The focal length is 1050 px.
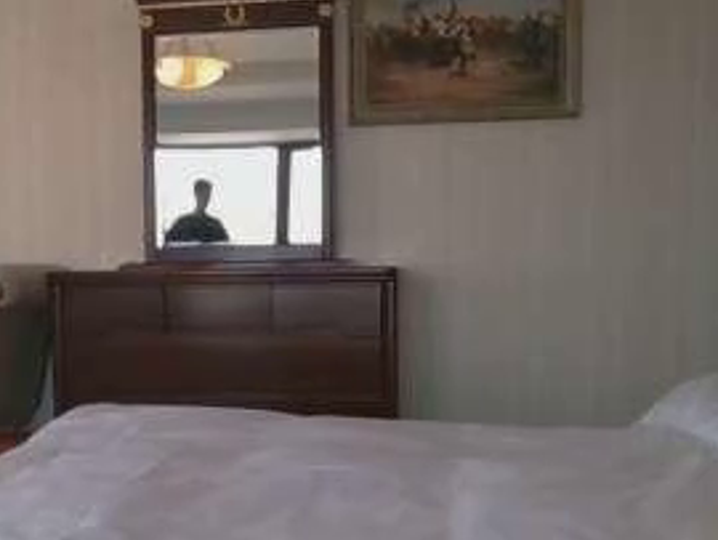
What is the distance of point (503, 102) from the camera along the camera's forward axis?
3780mm

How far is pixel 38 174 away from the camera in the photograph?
12.737ft

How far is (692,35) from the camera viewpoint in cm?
374.9

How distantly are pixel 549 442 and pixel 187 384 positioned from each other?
6.469ft

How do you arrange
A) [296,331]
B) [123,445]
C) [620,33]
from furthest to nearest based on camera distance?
[620,33] > [296,331] > [123,445]

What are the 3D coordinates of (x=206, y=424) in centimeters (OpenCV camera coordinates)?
(-24.7, 24.9, 166.1)

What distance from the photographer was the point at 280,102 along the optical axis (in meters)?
3.791

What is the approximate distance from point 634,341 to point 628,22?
42.87 inches

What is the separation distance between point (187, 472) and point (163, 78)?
271.2cm

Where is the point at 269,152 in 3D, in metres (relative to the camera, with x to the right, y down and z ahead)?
(-0.327, -0.416, 3.798)

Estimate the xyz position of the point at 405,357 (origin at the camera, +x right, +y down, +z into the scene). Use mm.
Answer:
(159, 321, 3817)

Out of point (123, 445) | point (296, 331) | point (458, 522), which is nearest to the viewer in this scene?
point (458, 522)

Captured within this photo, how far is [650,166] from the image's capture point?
3760mm

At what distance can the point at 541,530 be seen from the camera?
104.9cm

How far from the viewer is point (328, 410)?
3350 mm

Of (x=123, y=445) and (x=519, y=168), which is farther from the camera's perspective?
(x=519, y=168)

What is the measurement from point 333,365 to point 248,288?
368 mm

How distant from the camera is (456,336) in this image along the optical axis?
380.6 centimetres

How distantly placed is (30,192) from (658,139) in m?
2.258

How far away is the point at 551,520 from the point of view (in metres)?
1.077

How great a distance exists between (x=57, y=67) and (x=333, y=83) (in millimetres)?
1039

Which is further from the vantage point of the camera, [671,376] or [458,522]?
[671,376]
